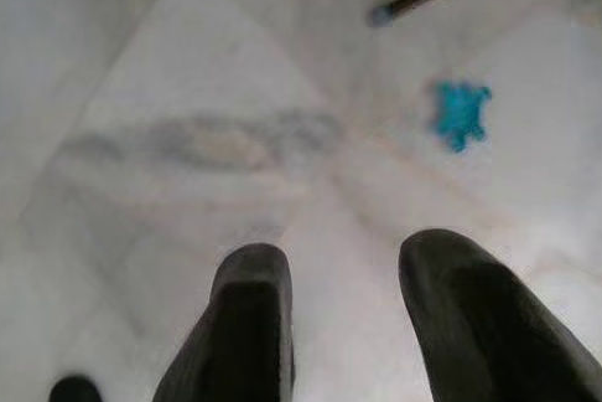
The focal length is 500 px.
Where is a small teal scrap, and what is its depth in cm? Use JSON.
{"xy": [460, 111], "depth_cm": 63.6}
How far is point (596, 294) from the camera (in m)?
0.646
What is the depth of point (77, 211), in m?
0.666
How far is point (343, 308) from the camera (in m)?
0.649
